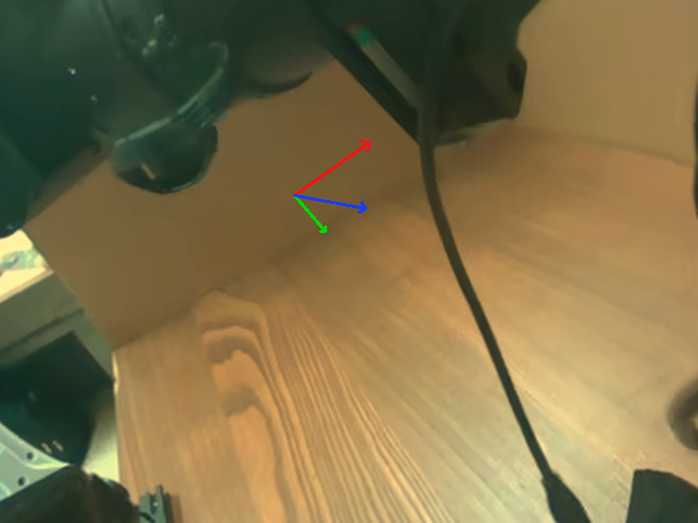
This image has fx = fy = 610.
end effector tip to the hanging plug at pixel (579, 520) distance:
414 millimeters
